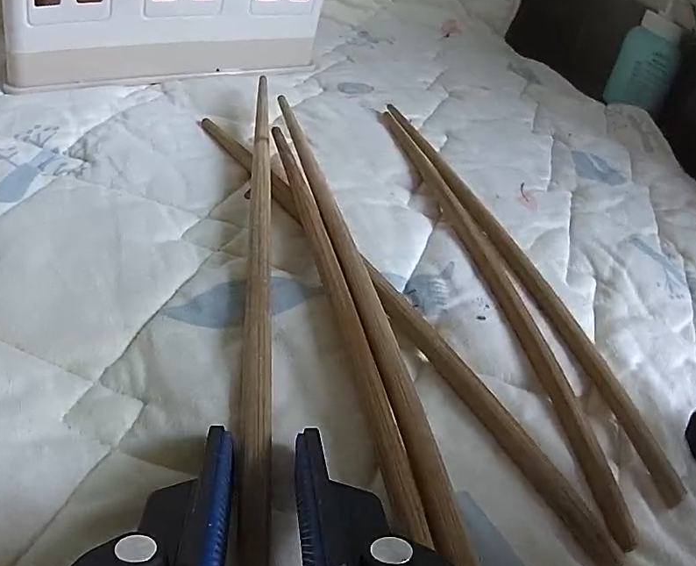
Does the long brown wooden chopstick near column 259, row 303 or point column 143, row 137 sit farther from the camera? point column 143, row 137
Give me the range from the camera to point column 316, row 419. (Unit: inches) 5.4 inches
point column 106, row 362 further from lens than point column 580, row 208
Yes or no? no
